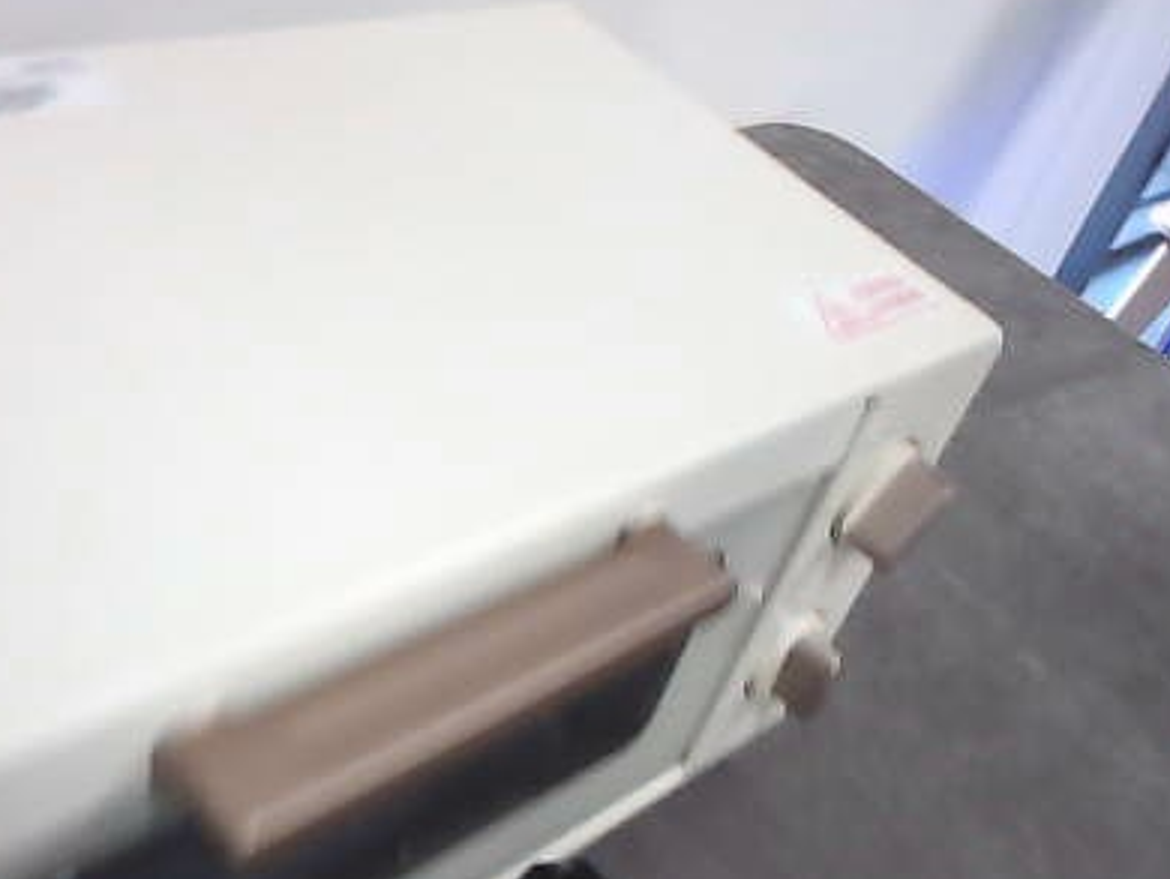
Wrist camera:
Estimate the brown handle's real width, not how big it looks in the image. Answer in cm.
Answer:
2.5 centimeters
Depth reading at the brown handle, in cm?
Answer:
24.3 centimeters
